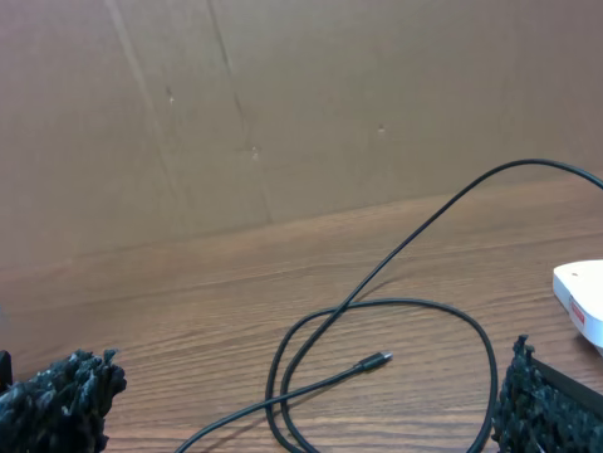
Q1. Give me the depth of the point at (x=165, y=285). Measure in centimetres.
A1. about 56.3 cm

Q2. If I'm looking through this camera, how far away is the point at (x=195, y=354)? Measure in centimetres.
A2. about 41.4 cm

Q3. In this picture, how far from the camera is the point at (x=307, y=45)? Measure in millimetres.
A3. about 549 mm

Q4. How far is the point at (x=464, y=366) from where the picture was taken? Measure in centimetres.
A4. about 31.6 cm

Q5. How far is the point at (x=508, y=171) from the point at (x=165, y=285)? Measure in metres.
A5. about 0.510 m

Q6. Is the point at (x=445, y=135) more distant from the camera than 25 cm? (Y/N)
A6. Y

